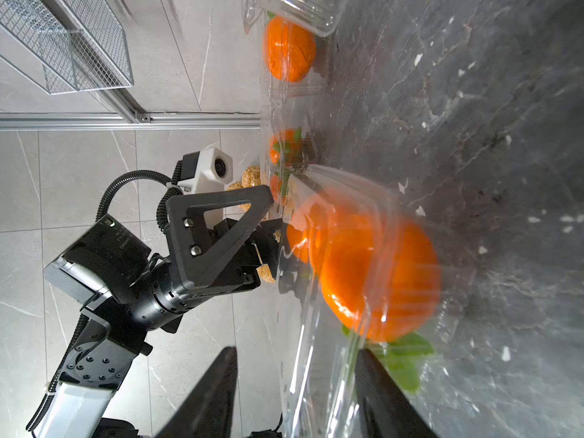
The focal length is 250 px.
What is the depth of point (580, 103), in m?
0.083
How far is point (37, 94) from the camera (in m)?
0.612
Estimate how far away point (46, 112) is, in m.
0.692
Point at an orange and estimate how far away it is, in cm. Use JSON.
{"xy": [290, 44], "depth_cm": 26.1}
